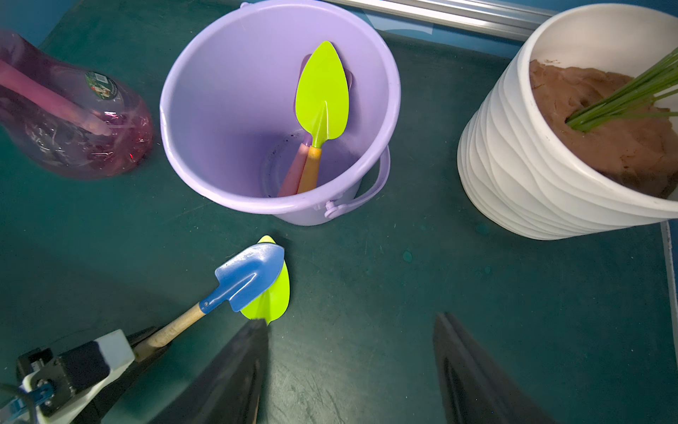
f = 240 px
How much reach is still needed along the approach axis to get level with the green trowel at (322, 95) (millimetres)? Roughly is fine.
249
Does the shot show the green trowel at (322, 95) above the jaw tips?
yes
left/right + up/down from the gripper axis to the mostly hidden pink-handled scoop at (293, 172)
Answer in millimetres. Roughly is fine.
left by 69 and down by 26
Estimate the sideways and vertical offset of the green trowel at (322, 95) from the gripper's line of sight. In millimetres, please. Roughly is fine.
left by 27 and up by 66
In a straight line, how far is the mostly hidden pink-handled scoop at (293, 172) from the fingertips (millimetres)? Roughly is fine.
257
